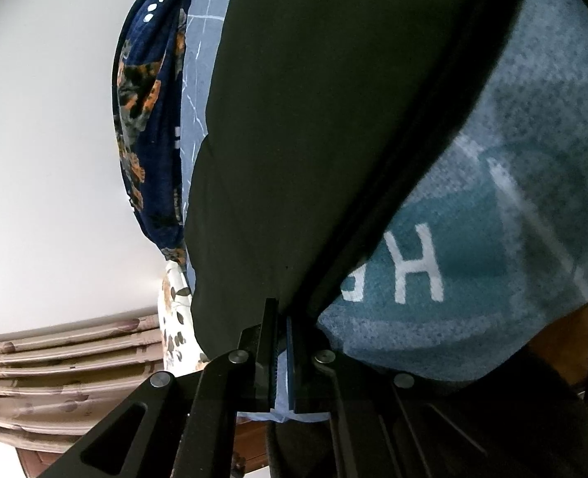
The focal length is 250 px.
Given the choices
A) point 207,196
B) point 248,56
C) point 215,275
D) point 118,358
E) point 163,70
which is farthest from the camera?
point 118,358

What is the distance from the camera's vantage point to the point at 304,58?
0.067 metres

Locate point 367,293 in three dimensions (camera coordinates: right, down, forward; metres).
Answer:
(0.021, 0.015, 0.069)

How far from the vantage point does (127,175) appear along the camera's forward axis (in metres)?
0.566

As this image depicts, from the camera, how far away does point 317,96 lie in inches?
2.58

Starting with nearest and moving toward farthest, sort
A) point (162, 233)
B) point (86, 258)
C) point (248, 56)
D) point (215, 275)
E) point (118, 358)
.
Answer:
point (248, 56), point (215, 275), point (162, 233), point (86, 258), point (118, 358)

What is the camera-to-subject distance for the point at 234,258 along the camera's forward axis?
17.6 cm

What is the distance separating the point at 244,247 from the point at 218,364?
0.089 meters

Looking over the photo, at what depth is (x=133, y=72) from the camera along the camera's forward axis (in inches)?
12.63

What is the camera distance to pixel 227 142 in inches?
5.59

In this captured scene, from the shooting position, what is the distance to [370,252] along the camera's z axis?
0.213 ft

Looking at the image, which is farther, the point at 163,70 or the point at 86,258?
the point at 86,258

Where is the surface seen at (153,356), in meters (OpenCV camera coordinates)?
(-0.687, 0.580, 1.018)

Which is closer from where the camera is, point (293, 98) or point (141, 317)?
point (293, 98)

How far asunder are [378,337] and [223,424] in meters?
0.050

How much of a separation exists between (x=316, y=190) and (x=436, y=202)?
3.7 centimetres

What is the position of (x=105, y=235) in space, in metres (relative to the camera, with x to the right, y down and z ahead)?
(-0.677, -0.016, 0.734)

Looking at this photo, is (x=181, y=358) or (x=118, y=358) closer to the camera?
(x=181, y=358)

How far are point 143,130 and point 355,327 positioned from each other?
20.00 inches

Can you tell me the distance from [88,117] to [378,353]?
743 mm

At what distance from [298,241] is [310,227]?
0.012 meters

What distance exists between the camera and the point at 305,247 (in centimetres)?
8.3

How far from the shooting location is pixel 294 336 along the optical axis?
9.1cm
